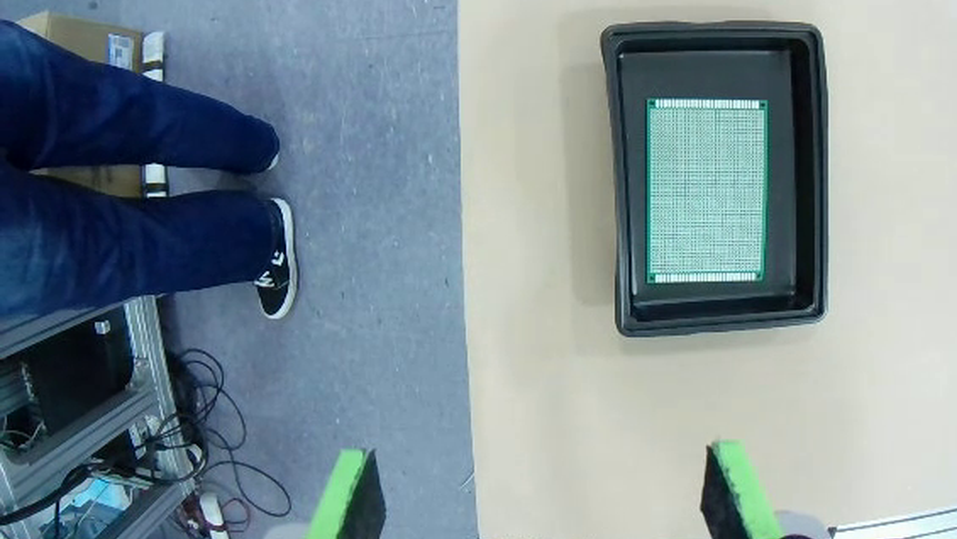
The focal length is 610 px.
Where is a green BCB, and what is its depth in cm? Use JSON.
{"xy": [707, 188], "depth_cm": 38.3}
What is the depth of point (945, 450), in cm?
42.2
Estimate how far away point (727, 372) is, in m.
0.413
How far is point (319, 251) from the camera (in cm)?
132.3
